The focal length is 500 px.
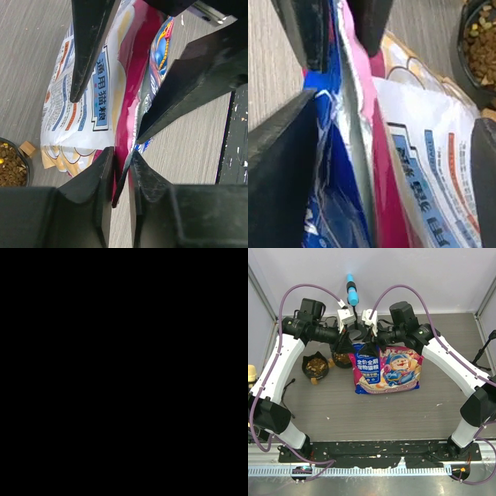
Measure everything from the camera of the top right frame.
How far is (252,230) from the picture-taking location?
0.107m

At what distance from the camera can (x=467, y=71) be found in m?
0.390

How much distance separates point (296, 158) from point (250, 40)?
338mm

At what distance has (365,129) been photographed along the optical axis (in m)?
0.122

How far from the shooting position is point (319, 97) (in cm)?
13.9

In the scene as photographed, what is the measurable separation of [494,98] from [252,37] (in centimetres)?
22.0

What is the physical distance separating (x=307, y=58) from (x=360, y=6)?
2.0cm

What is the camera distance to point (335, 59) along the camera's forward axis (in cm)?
13.3

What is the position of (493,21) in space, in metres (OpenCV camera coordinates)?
(0.105, -0.089, 0.421)

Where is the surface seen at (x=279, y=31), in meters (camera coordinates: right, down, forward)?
(-0.083, -0.084, 0.449)

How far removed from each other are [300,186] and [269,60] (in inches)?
12.79

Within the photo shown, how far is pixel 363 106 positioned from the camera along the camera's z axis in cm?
12.3

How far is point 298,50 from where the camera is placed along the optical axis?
0.450 ft

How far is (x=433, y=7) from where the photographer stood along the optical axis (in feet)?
1.489

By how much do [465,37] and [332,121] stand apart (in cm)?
31.1

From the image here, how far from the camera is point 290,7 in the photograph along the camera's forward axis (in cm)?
12.7

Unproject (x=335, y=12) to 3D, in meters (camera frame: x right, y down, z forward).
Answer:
(-0.010, -0.029, 0.130)

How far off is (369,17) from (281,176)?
0.154ft
